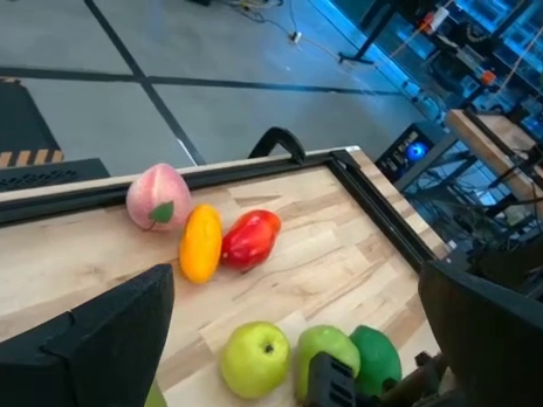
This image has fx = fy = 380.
**If the gripper moves 40cm forward, will its fingertips undershoot the yellow-green apple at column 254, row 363?**
No

**Which way must the pale pink peach move to reach the yellow-green apple, left or right?**
Right

**Which is it in the photo: is the pale pink peach up or down from the yellow-green apple?**
Up

